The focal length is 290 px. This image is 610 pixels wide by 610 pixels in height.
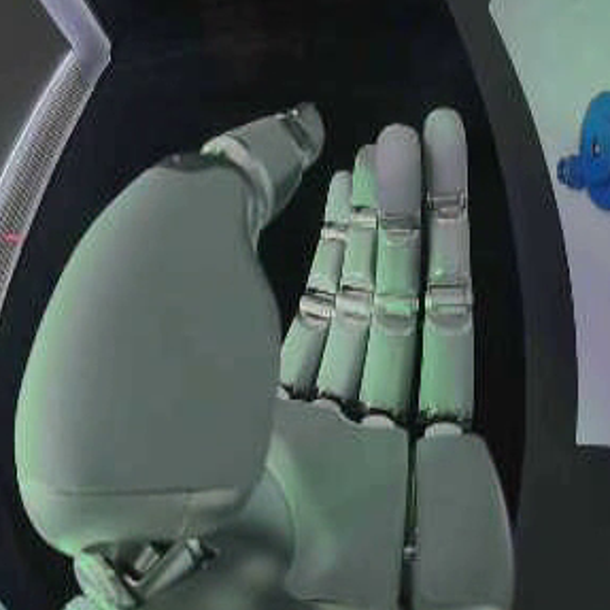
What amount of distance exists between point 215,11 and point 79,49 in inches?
30.26

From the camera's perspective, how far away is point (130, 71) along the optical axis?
0.955 m

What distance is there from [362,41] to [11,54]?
1540mm

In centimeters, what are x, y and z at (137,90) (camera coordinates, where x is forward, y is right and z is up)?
(91.2, -70.2, 71.2)

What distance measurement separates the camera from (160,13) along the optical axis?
3.179ft

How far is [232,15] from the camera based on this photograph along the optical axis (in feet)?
2.762

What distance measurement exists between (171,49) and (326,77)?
2.423ft

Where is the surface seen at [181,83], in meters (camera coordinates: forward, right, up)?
(0.843, -0.444, 0.645)

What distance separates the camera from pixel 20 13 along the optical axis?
0.546 metres

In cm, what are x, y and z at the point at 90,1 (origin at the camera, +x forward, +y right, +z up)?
(78.5, -104.1, 117.5)

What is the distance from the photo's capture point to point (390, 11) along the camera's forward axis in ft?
2.254

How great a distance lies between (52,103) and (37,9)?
0.401 meters

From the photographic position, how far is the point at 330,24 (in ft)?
2.407

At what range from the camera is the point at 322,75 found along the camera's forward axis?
2.335ft

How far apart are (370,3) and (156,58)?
2.999 feet

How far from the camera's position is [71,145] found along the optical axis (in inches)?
39.16

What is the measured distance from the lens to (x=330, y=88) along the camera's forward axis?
0.698 m
